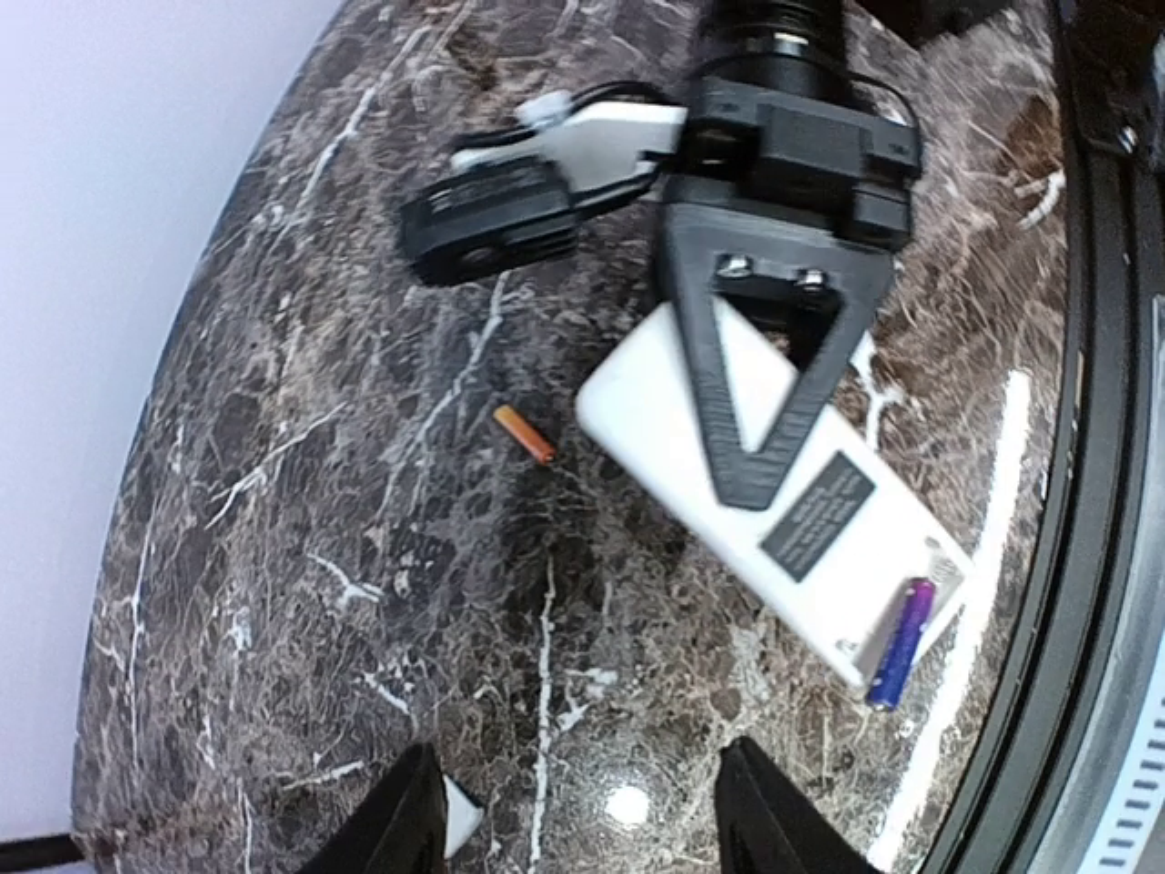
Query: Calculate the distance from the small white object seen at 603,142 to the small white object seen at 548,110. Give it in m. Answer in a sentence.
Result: The distance from the small white object seen at 603,142 to the small white object seen at 548,110 is 0.018 m.
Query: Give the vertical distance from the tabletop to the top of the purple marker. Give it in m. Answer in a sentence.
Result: Measured up from the tabletop, the highest point of the purple marker is at 0.127 m.
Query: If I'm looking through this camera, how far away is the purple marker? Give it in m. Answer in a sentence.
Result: The distance from the camera to the purple marker is 0.152 m.
